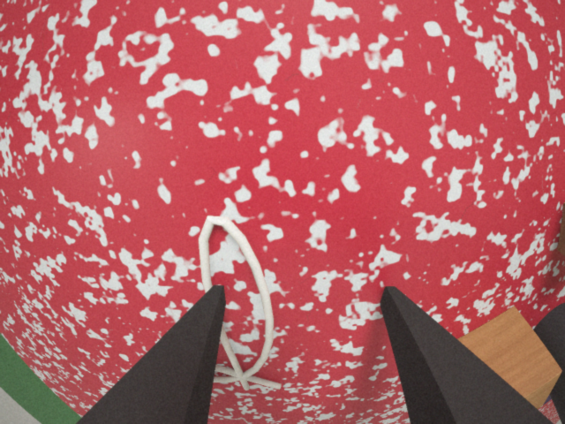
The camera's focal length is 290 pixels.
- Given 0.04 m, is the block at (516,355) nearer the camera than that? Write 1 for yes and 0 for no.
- 0
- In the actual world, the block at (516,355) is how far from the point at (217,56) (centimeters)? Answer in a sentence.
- As the crow flies, the block at (516,355) to the point at (217,56) is 18.7 cm.
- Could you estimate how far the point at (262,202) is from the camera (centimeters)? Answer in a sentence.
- The camera sees the point at (262,202) at a depth of 9.8 cm.
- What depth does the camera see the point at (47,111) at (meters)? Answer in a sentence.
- From the lens, the point at (47,111) is about 0.081 m away.
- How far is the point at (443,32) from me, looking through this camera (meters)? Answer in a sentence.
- Measured from the camera, the point at (443,32) is 0.073 m away.
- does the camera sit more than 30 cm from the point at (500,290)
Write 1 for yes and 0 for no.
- 0
